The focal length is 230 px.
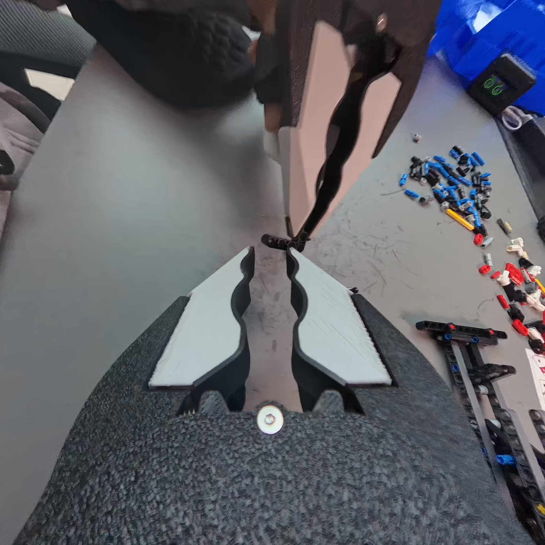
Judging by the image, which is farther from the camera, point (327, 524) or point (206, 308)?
point (206, 308)

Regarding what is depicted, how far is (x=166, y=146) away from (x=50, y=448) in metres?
0.208

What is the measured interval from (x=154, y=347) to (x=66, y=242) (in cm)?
12.5

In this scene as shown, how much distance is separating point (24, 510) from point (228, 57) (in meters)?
0.348

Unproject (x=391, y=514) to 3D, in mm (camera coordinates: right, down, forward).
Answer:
(20, 42, 39)

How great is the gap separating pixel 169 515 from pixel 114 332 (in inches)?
4.89

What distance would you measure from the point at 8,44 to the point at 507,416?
0.562 meters

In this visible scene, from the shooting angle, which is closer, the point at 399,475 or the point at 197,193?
the point at 399,475

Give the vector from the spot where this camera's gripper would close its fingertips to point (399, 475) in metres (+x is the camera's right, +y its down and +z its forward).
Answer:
(0.024, 0.053, -0.109)

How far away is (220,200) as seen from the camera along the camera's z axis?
0.620ft

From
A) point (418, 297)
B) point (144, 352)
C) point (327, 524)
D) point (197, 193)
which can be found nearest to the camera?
point (327, 524)

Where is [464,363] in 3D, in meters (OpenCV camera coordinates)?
(0.172, 0.081, 0.205)

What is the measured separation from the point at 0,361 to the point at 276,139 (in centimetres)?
19.8

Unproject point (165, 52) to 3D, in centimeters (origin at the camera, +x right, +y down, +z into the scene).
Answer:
(-9.4, -19.3, 20.1)

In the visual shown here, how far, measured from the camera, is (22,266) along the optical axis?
5.25 inches

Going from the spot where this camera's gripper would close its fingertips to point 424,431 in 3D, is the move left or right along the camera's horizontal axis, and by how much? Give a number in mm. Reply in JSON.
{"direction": "right", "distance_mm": 35}

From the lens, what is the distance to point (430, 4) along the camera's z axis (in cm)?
11.5

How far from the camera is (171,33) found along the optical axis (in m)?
0.207

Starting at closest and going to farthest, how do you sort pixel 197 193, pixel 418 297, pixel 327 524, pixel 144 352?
pixel 327 524 → pixel 144 352 → pixel 197 193 → pixel 418 297

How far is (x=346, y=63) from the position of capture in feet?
0.369

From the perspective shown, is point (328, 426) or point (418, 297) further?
point (418, 297)

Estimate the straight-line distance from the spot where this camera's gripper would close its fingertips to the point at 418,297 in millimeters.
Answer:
160

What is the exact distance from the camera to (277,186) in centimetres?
21.2

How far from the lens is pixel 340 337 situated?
0.252 ft

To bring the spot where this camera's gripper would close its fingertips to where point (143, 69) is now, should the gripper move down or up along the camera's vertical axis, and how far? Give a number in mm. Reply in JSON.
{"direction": "up", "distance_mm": 158}

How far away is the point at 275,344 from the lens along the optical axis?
16.3cm

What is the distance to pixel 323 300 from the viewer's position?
0.093 metres
